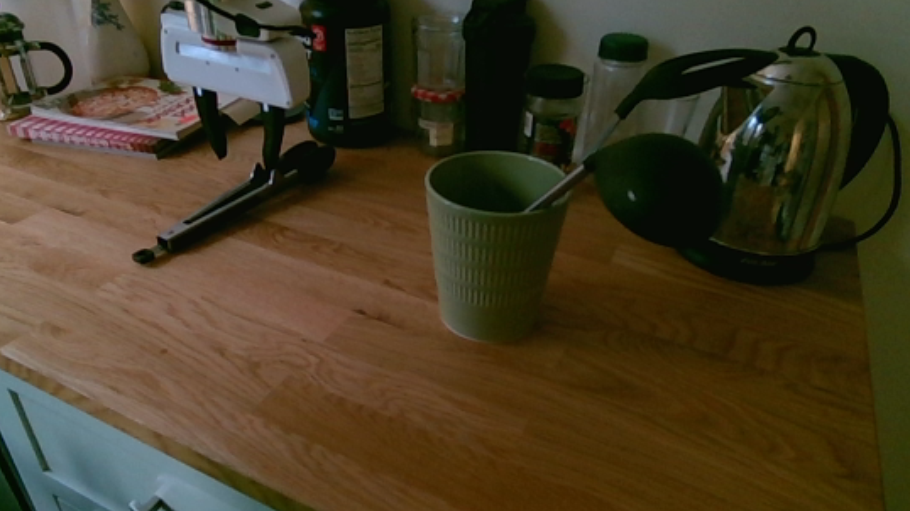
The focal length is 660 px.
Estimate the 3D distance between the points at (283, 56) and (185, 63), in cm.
15.6
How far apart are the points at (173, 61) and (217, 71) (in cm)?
7.0
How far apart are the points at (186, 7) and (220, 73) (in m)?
0.082
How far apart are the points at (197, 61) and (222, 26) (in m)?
0.090
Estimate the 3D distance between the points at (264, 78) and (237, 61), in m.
0.041
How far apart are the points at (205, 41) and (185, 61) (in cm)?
6.3
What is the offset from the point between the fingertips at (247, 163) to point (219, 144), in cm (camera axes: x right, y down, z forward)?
-3.8, -2.4, 0.3
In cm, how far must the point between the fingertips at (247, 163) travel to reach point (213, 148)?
4.8
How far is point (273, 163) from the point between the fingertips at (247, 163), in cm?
5.2
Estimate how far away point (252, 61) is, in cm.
74.8
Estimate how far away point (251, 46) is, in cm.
72.2
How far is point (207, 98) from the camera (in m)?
0.818
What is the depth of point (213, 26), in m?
0.717
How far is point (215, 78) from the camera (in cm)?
78.4
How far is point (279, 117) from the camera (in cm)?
79.2
